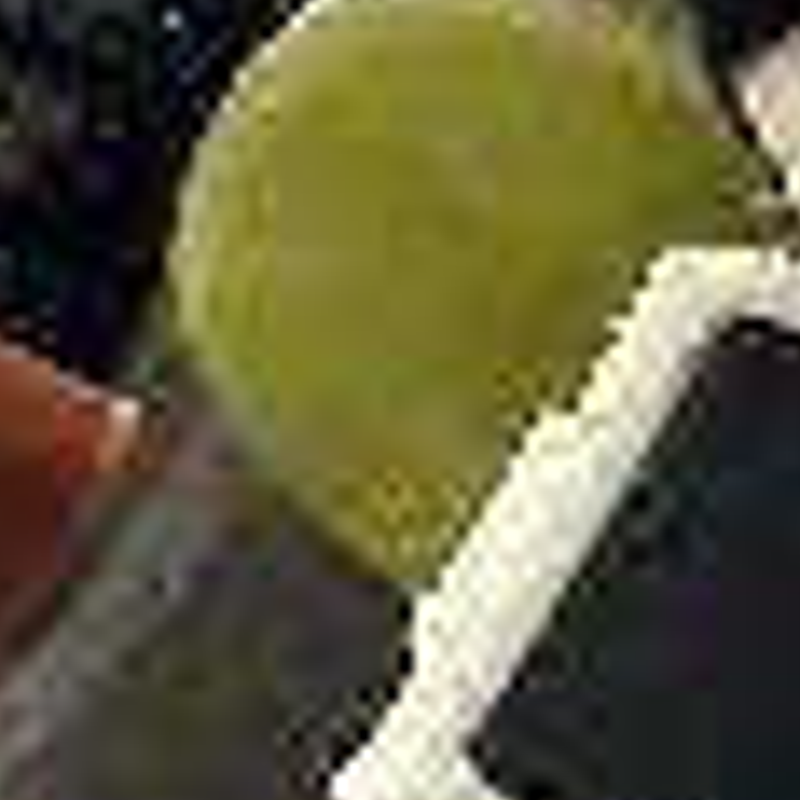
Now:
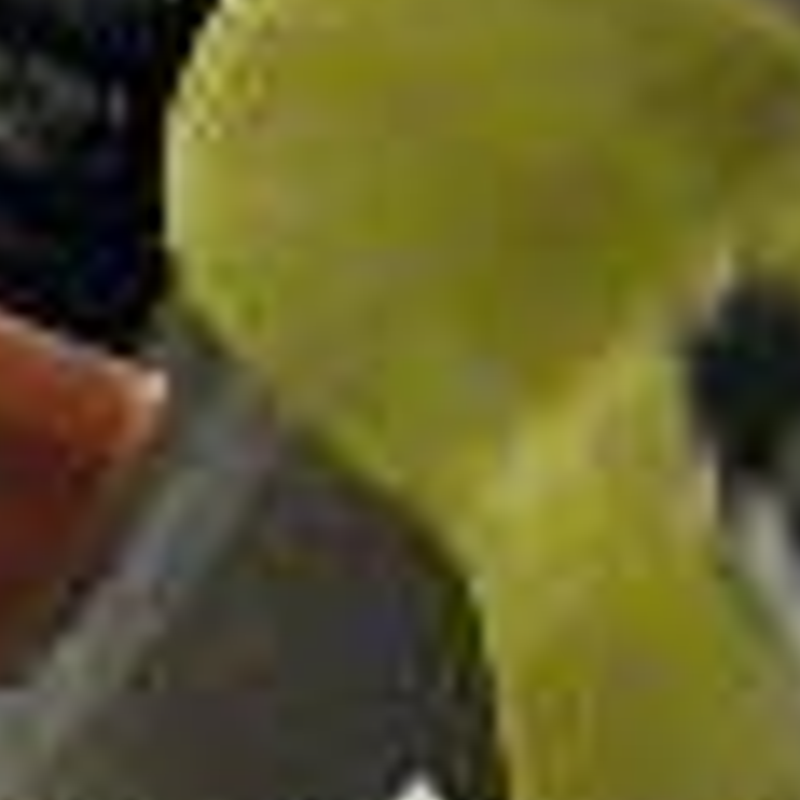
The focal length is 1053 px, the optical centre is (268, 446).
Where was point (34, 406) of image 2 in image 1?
[10, 428]
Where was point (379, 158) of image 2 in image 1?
[390, 245]
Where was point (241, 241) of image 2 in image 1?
[246, 317]
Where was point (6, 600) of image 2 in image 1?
out of view
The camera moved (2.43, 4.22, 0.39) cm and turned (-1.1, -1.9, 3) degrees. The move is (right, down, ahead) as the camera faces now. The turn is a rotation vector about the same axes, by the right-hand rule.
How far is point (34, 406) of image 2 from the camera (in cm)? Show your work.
Same point in image 1: (10, 428)
Lens distortion: small
Without the rotation = (10, 428) rotated by (1.1, 1.9, -3) degrees = (46, 421)
Shift in y = 421 − 406 = 15 px
Pixels from centre = 421 − 446 = -25 px
Depth = (focal length × move down − pixels from centre × move ahead) ÷ shift = (1053 × 4.22 − (-25) × 0.39) ÷ 15 = (4443.66 − (-9.75)) ÷ 15 = 4453.41 ÷ 15 = 296.9 cm
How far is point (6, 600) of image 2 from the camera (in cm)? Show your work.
Same point in image 1: out of view, so can't triangulate
Depth by eye ≈ 316.6 cm
